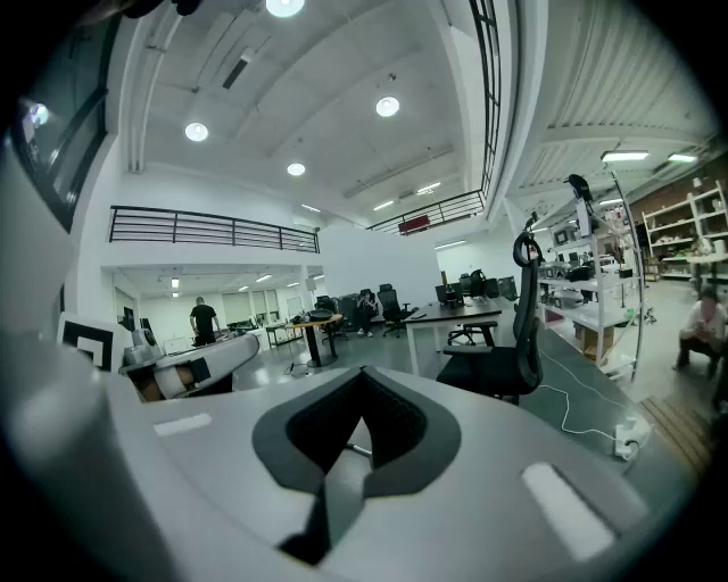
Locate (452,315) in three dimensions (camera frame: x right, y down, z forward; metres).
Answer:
(0.671, 0.217, 1.231)

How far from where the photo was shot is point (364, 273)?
4866 mm

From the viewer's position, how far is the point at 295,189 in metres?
5.477

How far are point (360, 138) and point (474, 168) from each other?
13.147 feet

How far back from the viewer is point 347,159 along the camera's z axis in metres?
5.035

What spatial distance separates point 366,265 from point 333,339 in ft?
7.202

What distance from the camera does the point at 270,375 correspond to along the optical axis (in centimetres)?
227.6

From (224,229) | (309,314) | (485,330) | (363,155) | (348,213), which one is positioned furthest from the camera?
(348,213)

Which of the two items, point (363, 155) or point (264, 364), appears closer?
point (264, 364)

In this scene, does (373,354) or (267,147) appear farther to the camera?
(267,147)

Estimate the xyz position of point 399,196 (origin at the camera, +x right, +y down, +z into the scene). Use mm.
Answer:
(1686, -4408, 7648)

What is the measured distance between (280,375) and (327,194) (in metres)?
6.839

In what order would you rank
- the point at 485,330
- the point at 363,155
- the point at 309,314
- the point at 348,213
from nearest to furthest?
the point at 485,330 → the point at 309,314 → the point at 363,155 → the point at 348,213

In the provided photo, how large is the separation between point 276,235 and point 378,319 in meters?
3.967

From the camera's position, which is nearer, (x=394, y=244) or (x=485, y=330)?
(x=485, y=330)

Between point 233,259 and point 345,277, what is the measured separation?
3.091 meters

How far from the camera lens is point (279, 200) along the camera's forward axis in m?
5.278

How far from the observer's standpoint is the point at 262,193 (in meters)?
4.779

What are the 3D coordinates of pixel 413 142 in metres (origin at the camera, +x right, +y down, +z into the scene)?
(1.579, -4.707, 4.508)

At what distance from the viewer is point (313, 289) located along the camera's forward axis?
15.880 ft

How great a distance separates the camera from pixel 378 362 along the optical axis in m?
2.301

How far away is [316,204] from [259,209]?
2362 mm

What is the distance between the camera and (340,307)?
466.5cm
